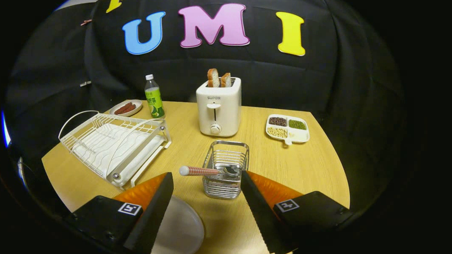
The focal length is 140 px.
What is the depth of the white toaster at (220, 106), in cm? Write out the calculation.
Real span ≈ 12.7 cm
Endpoints: (197, 106), (241, 106)
Span in the image = 241 - 197 = 44 px
Distance from the camera = focal length * real span / span in the image = 140 * 12.7 / 44 = 40.4 cm
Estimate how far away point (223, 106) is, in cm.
37.7
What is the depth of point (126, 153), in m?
0.364
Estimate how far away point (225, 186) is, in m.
0.214
